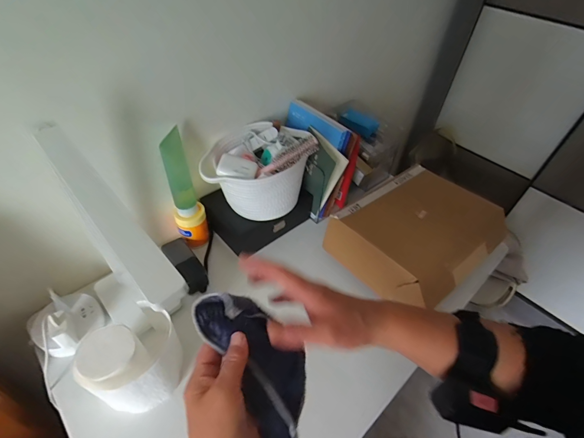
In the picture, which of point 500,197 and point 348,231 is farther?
point 500,197

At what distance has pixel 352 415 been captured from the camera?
0.571 metres

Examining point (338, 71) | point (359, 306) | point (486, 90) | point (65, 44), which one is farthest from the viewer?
point (338, 71)

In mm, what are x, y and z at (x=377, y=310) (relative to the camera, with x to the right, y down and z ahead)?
(86, 92, 325)

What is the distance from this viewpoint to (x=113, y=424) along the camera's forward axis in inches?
22.72

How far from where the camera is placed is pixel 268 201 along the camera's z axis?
2.358ft

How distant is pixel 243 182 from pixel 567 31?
1.121 meters

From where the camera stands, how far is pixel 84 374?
0.480 meters

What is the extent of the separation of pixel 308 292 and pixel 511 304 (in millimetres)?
1670

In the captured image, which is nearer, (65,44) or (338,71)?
(65,44)

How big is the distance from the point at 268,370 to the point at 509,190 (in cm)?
144.5

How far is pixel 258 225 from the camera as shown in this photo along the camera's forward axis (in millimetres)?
794

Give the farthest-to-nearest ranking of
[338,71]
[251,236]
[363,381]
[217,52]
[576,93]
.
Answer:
[338,71]
[576,93]
[251,236]
[217,52]
[363,381]

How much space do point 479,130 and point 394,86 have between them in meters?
0.433

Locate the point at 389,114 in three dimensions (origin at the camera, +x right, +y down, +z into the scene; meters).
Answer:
(0.499, -0.535, 1.653)

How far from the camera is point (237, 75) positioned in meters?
0.747

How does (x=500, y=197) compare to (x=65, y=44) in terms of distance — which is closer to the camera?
(x=65, y=44)

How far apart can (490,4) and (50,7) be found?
1.344 metres

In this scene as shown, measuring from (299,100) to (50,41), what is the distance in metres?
0.518

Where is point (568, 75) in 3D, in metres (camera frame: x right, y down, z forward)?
(0.883, -0.460, 1.032)

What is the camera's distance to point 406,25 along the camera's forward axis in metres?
1.303

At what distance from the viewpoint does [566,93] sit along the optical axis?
1.075 meters

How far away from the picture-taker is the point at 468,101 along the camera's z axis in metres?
1.405
